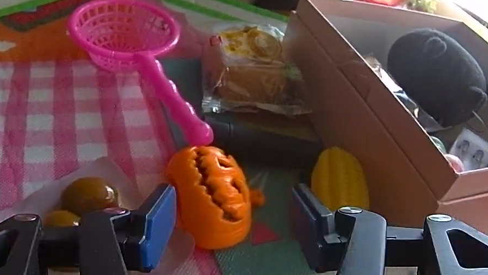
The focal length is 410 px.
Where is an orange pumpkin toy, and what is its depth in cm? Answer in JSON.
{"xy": [214, 198], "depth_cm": 18.8}
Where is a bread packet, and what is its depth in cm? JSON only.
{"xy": [253, 72], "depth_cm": 27.4}
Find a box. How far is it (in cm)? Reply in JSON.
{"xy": [367, 104], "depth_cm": 22.8}
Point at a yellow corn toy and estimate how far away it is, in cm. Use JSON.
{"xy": [340, 181], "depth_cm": 21.0}
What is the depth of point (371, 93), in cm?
22.5
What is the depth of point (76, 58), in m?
0.30
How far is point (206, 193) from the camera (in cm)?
18.7
